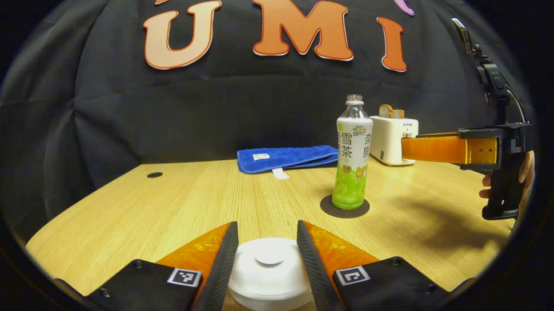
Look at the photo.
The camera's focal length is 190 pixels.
sensor-to-point (287,29) distance	48 cm
farthest of point (342,52) and the dark round coaster at (327,208)	point (342,52)
the wooden table at (171,208) depth estimate	33 cm
range to the folded blue towel at (290,158)	59 cm
